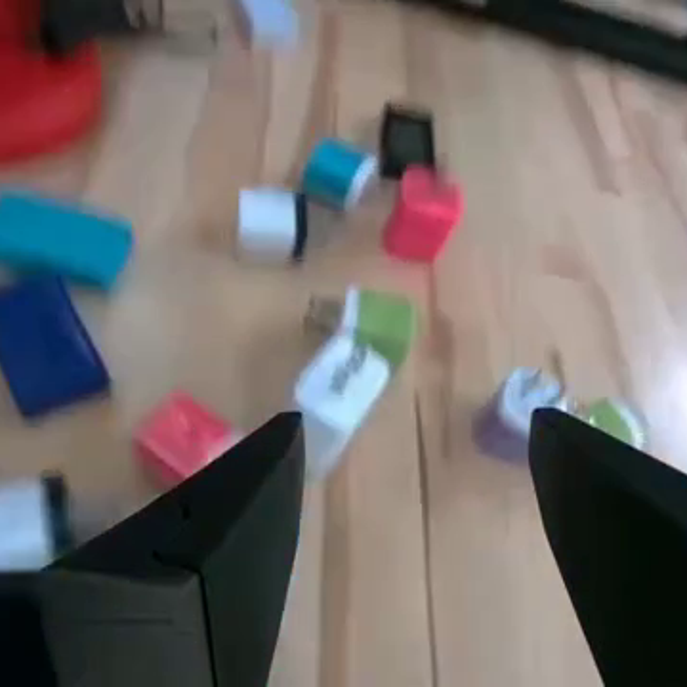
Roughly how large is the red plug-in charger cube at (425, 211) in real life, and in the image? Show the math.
Real size ≈ 4.9 cm
Edges: (409, 261), (437, 176)
Size in the image = √((437 - 409)² + (261 - 176)²) = 89 px
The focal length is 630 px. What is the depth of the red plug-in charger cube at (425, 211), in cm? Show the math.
Depth = focal length × real size / size in the image = 630 × 4.9 / 89 = 34.7 cm
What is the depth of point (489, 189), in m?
0.42
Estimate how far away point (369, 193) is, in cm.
38.1
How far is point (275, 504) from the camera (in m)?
0.09
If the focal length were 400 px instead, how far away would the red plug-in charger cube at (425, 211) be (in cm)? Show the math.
Depth = focal length × real size / size in the image = 400 × 4.9 / 89 = 22.0 cm
